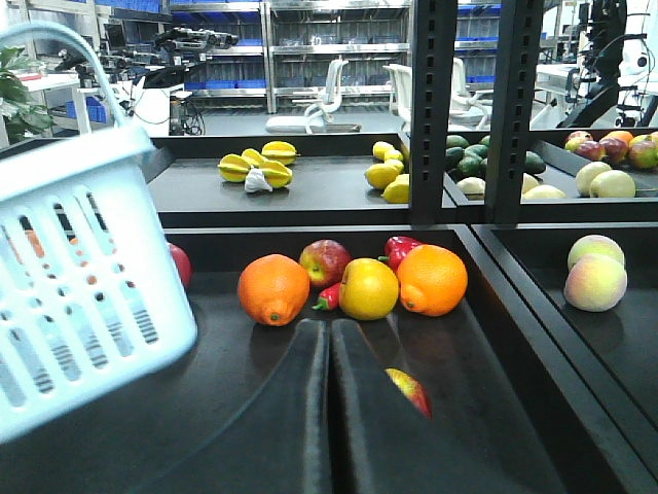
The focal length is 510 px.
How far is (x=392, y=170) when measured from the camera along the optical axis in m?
1.23

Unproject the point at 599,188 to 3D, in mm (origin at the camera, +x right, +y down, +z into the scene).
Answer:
(560, -91, 1050)

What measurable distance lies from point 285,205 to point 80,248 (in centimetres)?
83.2

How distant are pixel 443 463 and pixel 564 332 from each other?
530 mm

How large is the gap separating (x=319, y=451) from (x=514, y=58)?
799 mm

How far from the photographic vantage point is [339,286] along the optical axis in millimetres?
730

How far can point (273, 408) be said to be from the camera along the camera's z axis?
0.08m

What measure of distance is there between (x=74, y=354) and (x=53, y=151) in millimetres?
125

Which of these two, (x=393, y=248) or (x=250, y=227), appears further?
(x=250, y=227)

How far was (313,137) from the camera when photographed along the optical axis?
1555mm

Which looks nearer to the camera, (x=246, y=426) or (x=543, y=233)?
(x=246, y=426)

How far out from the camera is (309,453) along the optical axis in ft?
0.22

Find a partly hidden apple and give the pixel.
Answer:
(408,392)

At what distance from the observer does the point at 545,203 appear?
91.1cm

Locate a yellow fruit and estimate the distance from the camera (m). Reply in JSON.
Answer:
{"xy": [370, 287], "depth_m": 0.659}

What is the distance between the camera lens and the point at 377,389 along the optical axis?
8.6 centimetres

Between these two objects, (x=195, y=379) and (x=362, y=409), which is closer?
(x=362, y=409)

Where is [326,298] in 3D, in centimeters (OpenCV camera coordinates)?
(0.0, 9.3, 71.3)

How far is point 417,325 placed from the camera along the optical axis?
0.68 meters
